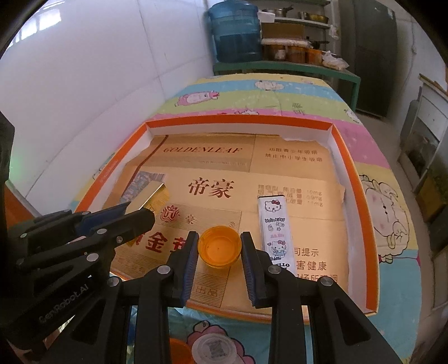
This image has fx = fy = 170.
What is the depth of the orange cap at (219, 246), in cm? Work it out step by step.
Real size ≈ 3.0 cm
Endpoints: (219, 225), (219, 268)
Size in the image = 268 - 225 = 43 px
Distance from the camera = focal length · real size / size in the image = 170 · 3.0 / 43 = 11.9 cm
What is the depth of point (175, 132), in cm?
26.6
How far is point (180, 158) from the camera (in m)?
0.22
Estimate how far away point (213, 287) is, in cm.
11.9
